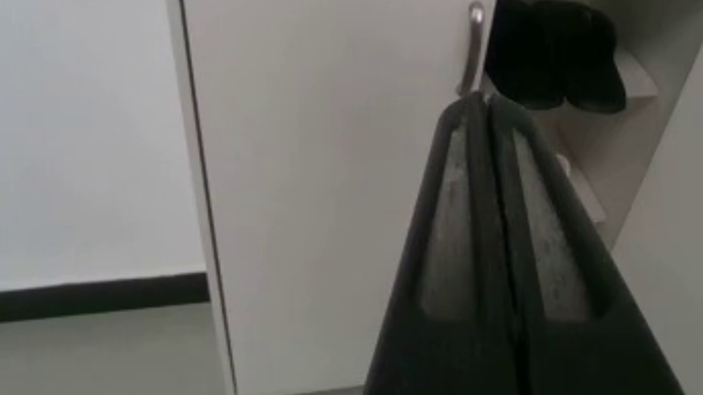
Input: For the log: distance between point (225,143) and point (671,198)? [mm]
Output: 470 mm.
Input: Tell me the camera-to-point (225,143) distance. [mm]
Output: 549 mm.
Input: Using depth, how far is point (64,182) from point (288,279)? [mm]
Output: 402 mm.
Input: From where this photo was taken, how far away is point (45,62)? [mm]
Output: 796 mm.
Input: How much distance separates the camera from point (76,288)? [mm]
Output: 1061 mm.
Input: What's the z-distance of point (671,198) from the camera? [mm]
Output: 690 mm.
